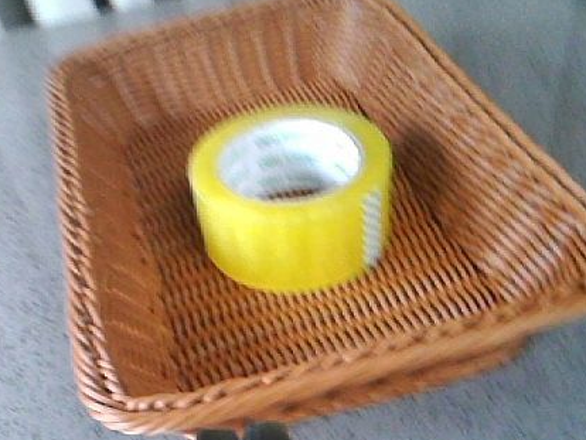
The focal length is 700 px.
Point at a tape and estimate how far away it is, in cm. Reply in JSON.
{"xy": [290, 180], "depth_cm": 42.4}
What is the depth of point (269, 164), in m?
0.41
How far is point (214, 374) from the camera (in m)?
0.34
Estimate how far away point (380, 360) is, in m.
0.26
